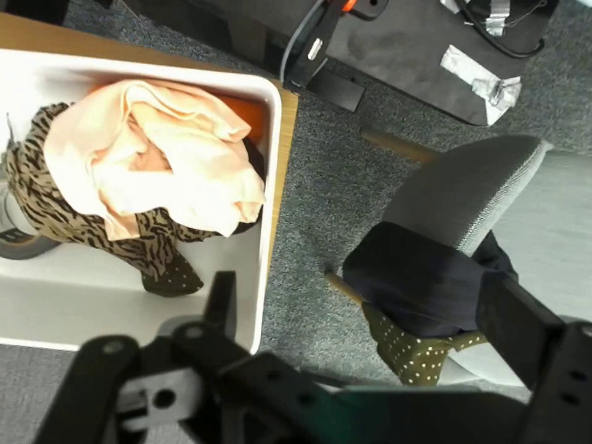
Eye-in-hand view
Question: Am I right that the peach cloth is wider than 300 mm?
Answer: no

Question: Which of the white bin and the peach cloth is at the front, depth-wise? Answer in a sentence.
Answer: Comparing how far the white bin and the peach cloth are from the camera, the nearer is the peach cloth.

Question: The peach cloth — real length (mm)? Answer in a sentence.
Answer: In real life, the peach cloth is about 195 mm long.

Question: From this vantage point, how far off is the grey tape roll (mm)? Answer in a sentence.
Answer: The distance from the camera to the grey tape roll is 588 mm.

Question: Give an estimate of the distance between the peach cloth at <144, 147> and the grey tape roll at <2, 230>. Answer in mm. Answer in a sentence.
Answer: A string stretched from the peach cloth at <144, 147> to the grey tape roll at <2, 230> would measure 278 mm.

